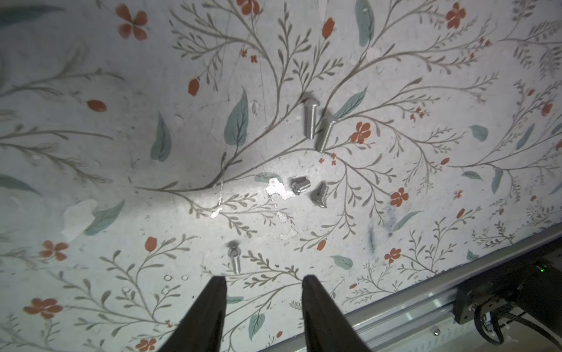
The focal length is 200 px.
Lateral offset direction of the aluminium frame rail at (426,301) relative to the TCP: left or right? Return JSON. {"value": "right"}
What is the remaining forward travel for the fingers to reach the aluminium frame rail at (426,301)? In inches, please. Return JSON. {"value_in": 3.4}
